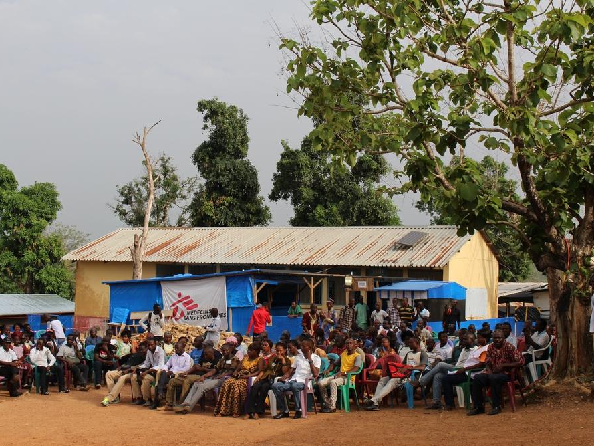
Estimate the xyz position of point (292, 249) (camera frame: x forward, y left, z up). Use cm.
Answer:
(2829, 18, -106)

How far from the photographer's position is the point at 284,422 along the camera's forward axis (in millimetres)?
10935

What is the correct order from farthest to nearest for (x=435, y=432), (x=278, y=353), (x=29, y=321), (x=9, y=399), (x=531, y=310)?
(x=29, y=321) > (x=531, y=310) > (x=9, y=399) > (x=278, y=353) > (x=435, y=432)

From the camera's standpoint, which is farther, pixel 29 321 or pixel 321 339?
pixel 29 321

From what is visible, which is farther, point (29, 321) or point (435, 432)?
point (29, 321)

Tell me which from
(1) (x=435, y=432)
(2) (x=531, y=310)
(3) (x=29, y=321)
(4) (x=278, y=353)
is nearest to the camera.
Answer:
(1) (x=435, y=432)

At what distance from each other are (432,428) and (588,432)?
209 centimetres

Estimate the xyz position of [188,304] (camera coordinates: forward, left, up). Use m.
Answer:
(22.19, 3.36, -2.52)

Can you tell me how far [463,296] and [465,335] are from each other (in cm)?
1136

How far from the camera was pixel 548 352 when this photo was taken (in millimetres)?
11657

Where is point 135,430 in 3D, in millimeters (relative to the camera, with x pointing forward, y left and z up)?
(10485, 2347, -3030)

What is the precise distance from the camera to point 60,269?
3614 cm

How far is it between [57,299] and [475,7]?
28.2 meters

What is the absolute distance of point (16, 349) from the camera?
48.7ft

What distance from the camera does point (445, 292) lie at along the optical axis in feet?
70.1

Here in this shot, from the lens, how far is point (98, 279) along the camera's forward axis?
1306 inches

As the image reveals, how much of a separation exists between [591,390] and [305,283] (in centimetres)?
1563

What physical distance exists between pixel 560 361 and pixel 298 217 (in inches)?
1048

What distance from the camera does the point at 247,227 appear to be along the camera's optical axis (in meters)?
32.9

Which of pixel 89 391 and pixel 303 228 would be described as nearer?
pixel 89 391

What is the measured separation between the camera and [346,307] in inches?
707

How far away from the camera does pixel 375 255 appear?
25887 millimetres

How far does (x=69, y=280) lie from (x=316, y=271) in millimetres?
16259
